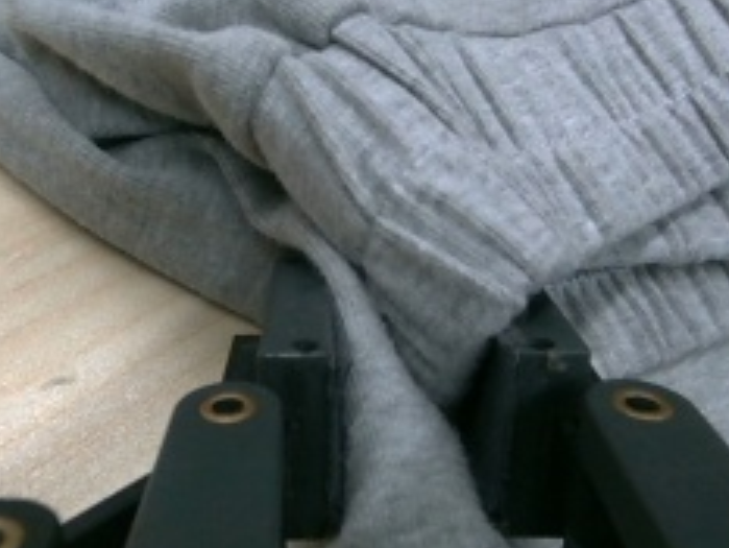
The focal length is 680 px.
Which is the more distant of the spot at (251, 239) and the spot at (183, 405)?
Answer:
The more distant is the spot at (251, 239).
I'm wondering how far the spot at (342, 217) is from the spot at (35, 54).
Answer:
roughly 5.6 cm
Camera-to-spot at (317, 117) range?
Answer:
Somewhere near 9.0 cm.
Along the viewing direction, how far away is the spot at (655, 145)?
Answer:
It's about 10.5 cm away.
